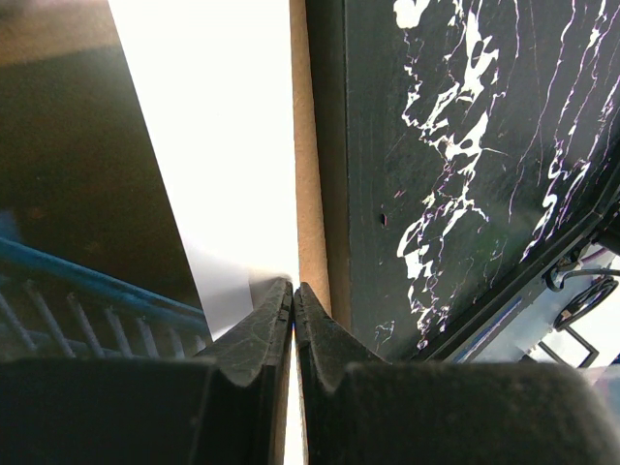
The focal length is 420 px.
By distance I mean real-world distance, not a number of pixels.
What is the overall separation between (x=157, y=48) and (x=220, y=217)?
4.6 cm

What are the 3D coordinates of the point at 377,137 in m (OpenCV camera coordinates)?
(0.021, -0.029, 0.130)

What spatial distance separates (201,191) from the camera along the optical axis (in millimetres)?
102

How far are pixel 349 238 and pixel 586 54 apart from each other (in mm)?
170

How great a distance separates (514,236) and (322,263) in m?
0.216

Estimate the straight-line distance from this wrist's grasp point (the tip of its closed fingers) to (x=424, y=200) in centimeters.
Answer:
7.8

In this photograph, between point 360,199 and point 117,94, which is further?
point 360,199

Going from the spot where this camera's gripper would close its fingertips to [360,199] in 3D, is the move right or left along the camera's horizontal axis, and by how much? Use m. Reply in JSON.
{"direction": "right", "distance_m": 0.024}

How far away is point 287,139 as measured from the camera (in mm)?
110

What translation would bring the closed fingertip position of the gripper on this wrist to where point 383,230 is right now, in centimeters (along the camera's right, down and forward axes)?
(3.7, -2.0, 2.8)

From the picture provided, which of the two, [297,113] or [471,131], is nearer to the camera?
[297,113]

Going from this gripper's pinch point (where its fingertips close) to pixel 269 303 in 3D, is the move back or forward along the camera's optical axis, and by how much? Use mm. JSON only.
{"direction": "back", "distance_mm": 35}

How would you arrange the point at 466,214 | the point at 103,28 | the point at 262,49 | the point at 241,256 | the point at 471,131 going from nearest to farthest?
1. the point at 103,28
2. the point at 262,49
3. the point at 241,256
4. the point at 471,131
5. the point at 466,214

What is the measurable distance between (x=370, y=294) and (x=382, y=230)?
3.8cm

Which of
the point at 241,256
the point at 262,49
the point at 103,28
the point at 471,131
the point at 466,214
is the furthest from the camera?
the point at 466,214

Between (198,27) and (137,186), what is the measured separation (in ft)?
0.115

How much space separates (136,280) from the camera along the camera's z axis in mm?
105

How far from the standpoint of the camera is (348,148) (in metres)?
0.120

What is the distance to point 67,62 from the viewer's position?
0.226 feet

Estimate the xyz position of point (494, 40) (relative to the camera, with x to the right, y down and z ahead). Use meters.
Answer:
(0.067, -0.070, 0.154)

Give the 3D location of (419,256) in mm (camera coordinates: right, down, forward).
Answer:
(57, 12, 221)

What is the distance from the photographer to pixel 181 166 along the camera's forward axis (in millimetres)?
94

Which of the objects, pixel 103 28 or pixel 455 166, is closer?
pixel 103 28

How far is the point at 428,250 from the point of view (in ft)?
0.735

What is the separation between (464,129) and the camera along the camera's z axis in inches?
6.96

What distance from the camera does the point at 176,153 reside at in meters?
0.092

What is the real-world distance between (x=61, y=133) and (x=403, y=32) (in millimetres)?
95
